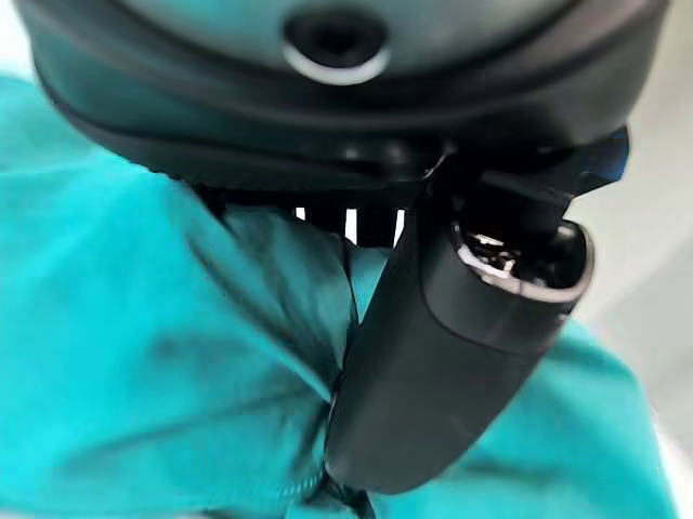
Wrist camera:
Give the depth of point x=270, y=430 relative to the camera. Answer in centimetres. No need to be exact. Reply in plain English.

Its depth is about 8 centimeters.

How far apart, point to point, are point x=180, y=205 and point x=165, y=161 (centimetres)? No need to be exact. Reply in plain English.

Approximately 2 centimeters.

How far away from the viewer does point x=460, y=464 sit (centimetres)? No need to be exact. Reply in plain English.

Around 9 centimeters.

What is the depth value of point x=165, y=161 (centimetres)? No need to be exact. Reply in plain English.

Close to 6 centimeters.

